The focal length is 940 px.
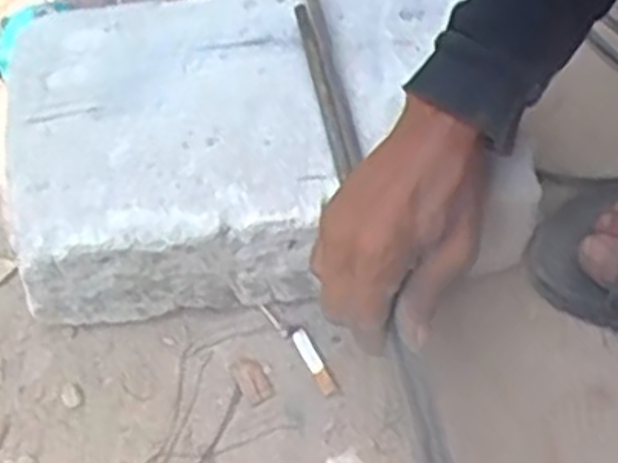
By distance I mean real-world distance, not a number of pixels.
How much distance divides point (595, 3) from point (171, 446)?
14.03 inches

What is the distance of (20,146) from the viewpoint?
0.58 meters

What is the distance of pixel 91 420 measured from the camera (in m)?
0.59

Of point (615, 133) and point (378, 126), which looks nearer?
point (378, 126)

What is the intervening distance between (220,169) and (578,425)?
272mm

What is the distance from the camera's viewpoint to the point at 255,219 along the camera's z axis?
552 mm

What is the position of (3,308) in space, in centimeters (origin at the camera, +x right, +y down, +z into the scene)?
(-20.8, 5.2, 64.4)

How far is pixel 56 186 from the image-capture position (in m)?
0.57

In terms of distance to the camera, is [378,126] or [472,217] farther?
[378,126]

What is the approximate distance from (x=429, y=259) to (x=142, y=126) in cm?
21.3

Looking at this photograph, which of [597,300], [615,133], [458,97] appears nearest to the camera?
[458,97]

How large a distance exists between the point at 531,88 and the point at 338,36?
0.16 m

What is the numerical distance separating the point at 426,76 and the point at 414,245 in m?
0.10

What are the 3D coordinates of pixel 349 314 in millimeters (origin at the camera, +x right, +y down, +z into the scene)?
(21, 44, 495)

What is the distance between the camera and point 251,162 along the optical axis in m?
0.57

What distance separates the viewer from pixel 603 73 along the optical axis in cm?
71.1

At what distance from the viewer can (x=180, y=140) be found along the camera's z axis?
0.58m

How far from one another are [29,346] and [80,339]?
0.04 m

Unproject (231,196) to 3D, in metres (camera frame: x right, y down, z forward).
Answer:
(-0.046, -0.021, 0.556)

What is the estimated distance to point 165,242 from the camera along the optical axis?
54.4cm

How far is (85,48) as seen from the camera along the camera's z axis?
0.64 meters

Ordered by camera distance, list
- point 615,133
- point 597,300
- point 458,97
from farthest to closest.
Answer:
point 615,133 > point 597,300 > point 458,97
